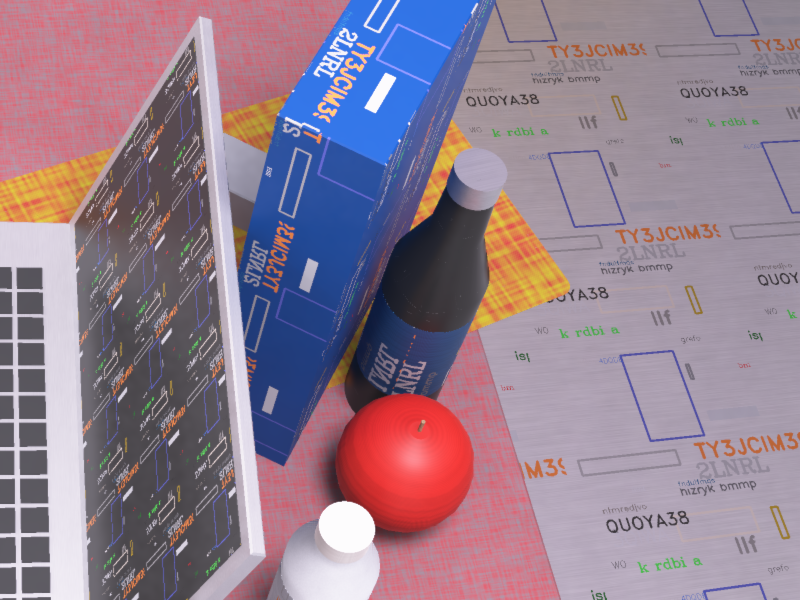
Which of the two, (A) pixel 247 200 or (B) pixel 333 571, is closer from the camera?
(B) pixel 333 571

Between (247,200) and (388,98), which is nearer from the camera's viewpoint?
(388,98)

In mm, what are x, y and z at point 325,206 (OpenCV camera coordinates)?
(-38, -47, 891)

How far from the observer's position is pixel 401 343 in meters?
1.046

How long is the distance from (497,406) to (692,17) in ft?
5.672

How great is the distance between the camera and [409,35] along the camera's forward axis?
90.5cm

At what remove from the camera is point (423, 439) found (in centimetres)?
103.2

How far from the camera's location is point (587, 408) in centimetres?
228.4

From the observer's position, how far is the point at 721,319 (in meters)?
2.419

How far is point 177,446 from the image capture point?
91.6cm

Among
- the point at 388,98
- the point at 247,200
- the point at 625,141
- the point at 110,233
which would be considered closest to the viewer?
the point at 388,98

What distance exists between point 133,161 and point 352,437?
8.32 inches

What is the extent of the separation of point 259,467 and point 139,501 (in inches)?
5.80

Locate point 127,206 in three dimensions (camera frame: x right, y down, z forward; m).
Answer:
(-0.163, -0.056, 1.051)

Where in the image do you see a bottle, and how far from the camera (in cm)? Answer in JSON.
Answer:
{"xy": [330, 558], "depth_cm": 92.5}

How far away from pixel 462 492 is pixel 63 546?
235 millimetres

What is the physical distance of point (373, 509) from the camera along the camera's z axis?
3.405 feet

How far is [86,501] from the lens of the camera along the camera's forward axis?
3.354ft
